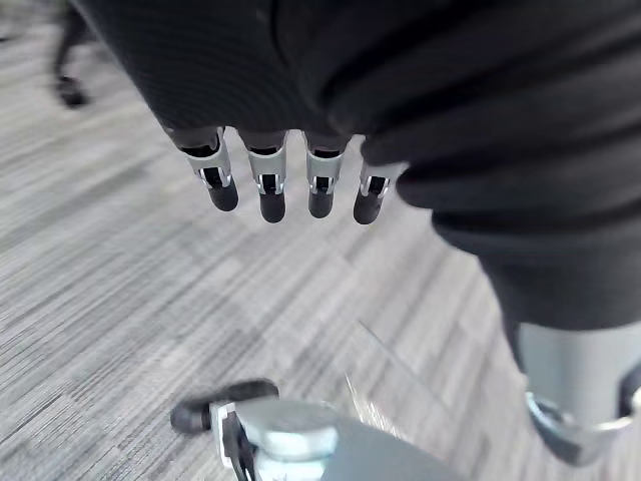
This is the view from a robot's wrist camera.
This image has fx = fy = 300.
1. Check whether the distance from the camera to the spot at <516, 450> exceeds 1 m. True or false?
False.
2. Order the spot at <507, 465> and the spot at <27, 201> by distance to the camera: which is closest? Reply in plain English.
Looking at the spot at <507, 465> and the spot at <27, 201>, the camera sits closer to the spot at <27, 201>.
3. Depth to the spot at <444, 261>, please. (in m) No need to be exact. Reply in plain English.
The range from the camera to the spot at <444, 261> is 0.84 m.
4. Please tell me the depth of the spot at <487, 329> as seen from the camera. (in m) No need to be exact. Reply in plain English.
The spot at <487, 329> lies at roughly 0.80 m from the camera.
